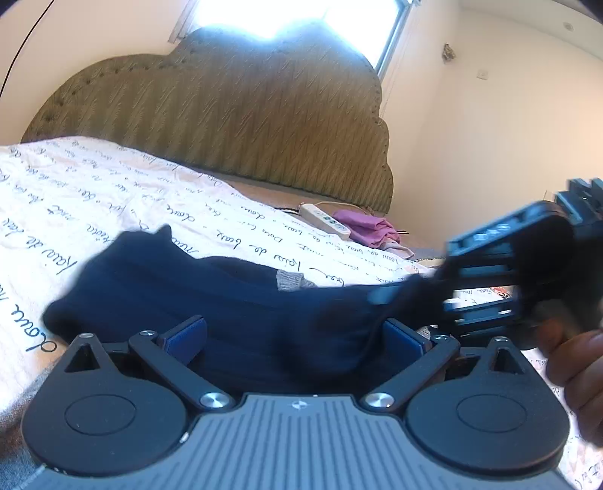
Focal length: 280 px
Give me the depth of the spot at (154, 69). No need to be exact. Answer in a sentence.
From where the picture was taken, the spot at (154, 69) is about 665 millimetres away.
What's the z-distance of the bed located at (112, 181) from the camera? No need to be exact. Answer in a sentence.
The photo places the bed located at (112, 181) at a depth of 375 millimetres.
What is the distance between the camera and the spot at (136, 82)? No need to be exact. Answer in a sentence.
The spot at (136, 82) has a depth from the camera of 651 millimetres.
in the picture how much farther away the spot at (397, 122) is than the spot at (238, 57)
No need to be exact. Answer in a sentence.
Along the depth axis, the spot at (397, 122) lies beyond the spot at (238, 57) by 921 millimetres.
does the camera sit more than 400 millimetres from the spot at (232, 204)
Yes.
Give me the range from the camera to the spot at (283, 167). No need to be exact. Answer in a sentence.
In camera coordinates, the spot at (283, 167) has a depth of 1231 millimetres.
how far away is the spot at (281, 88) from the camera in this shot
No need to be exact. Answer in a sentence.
The distance from the camera to the spot at (281, 88) is 1010 millimetres.
